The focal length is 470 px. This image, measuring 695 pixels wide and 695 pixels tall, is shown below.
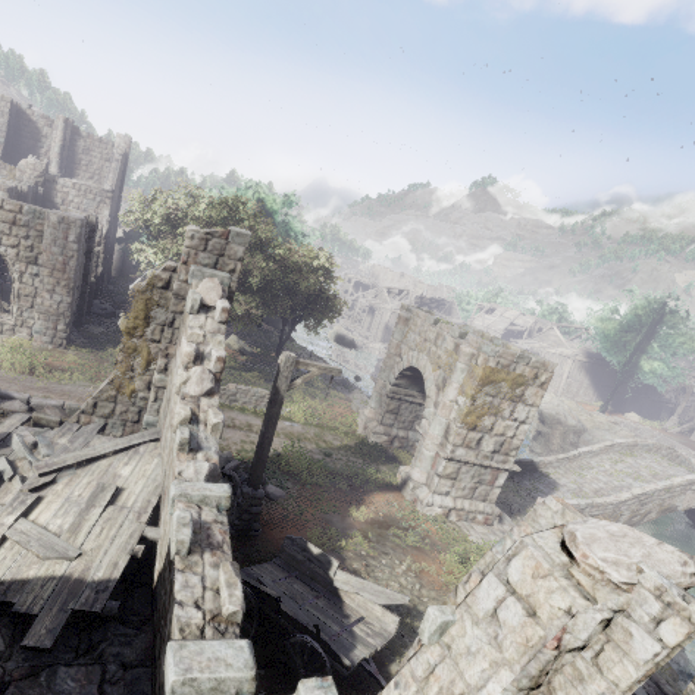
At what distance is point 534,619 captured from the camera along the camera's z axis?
8.07ft

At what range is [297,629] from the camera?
766 centimetres

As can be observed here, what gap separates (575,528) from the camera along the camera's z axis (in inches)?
109

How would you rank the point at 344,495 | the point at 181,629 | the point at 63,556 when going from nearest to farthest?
the point at 181,629, the point at 63,556, the point at 344,495

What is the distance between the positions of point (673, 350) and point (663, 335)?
1708 mm

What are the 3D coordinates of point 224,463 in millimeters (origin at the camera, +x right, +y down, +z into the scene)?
(-3909, 3691, 14299)

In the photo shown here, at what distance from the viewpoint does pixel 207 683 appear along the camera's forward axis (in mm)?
3986

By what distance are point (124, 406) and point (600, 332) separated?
2069 inches

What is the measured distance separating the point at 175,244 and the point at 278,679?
71.3 ft

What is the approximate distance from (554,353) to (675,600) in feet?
202

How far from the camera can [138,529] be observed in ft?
24.2

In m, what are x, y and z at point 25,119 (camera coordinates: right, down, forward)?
(-28.35, -19.79, 41.71)

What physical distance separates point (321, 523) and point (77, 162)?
148 feet

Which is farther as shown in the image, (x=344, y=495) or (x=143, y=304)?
(x=344, y=495)

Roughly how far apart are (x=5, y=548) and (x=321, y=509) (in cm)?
850

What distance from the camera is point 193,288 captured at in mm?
9473

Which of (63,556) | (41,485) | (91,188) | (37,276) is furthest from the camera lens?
(91,188)

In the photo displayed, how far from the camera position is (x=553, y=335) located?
2378 inches

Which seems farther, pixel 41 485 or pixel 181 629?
pixel 41 485

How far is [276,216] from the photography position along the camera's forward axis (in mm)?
42577

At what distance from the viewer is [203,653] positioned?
4235 mm

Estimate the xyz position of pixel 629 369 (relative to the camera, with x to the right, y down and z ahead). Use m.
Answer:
(29.03, 2.57, 50.62)

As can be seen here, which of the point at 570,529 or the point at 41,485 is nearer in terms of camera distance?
the point at 570,529
